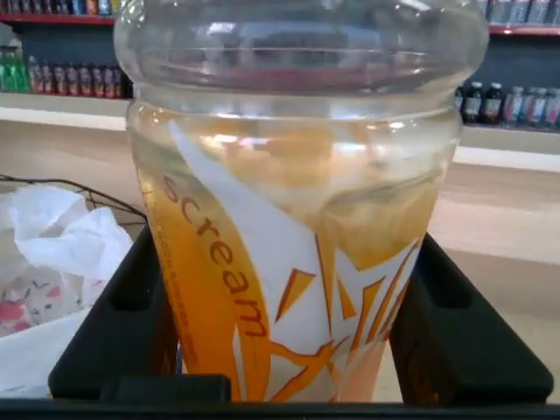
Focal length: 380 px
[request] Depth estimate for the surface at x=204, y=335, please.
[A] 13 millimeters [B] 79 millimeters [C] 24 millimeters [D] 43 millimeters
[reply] B
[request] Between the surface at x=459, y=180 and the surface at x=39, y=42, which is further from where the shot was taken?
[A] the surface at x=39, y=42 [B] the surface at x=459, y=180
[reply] A
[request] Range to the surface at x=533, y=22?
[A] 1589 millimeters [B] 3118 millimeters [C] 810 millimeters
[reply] A
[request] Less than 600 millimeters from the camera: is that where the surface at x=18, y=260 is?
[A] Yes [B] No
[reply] A
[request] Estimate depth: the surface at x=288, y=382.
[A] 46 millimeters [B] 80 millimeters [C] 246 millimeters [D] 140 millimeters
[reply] B
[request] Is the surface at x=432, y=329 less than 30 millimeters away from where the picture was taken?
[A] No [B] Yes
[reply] A
